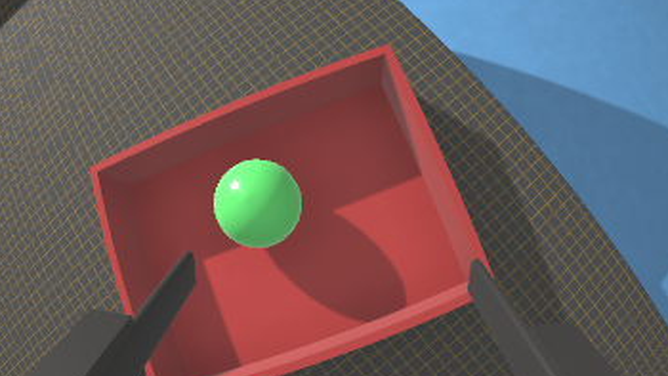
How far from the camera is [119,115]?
1.239 ft

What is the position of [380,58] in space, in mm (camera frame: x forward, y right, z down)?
(313, 36, -100)

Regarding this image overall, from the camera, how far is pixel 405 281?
0.33 metres

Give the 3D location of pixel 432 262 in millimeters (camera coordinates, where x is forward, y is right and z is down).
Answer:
(331, 80, 61)

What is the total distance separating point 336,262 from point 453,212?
103 millimetres

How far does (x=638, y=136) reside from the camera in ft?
4.17

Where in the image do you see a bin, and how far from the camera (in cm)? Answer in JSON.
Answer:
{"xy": [338, 243], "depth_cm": 33.8}

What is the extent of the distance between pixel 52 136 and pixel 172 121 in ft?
0.50

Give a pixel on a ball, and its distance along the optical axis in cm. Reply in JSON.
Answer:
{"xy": [258, 203], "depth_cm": 28.2}

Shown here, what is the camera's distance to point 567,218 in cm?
33.2

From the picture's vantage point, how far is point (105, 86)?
1.264 feet

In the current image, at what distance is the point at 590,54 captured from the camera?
134.1cm

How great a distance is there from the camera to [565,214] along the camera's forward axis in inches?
13.10

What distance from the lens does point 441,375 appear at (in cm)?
31.5
